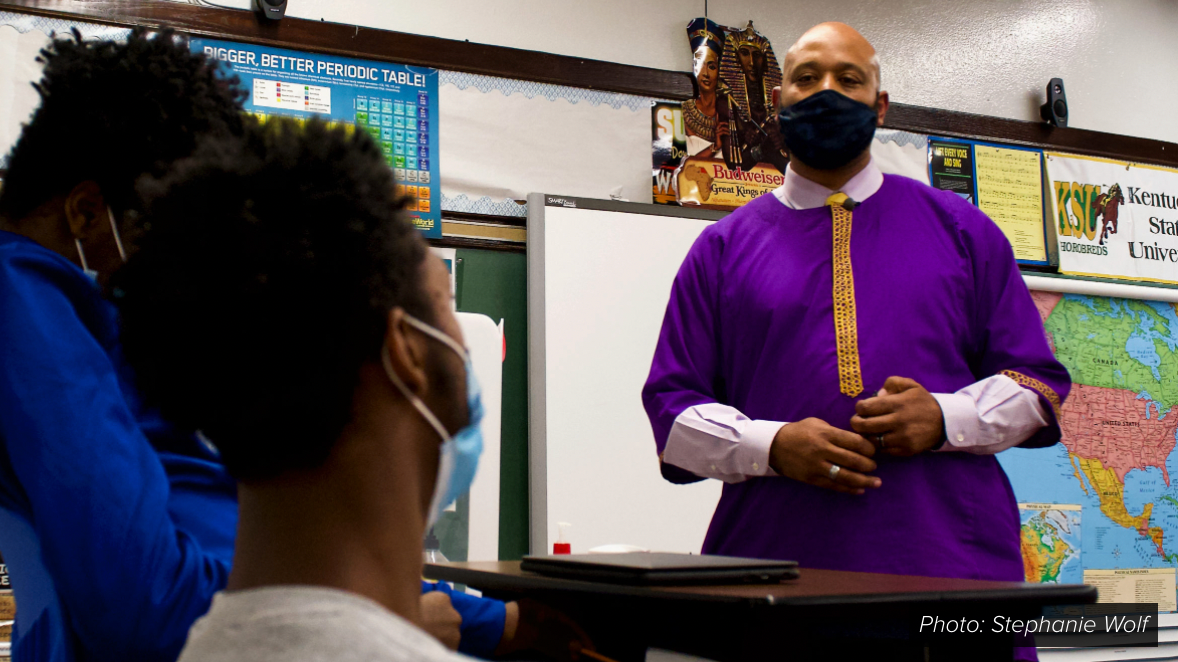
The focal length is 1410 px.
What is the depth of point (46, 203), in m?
1.475
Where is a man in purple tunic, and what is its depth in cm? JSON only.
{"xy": [854, 353], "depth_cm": 181.0}
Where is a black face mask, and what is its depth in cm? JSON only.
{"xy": [827, 128], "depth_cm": 198.3}
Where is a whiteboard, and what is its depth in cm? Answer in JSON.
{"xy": [602, 373], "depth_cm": 317.5}
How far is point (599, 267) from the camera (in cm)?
323.8
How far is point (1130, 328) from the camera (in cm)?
392.2
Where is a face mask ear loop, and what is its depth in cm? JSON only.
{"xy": [411, 396], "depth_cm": 115.8}
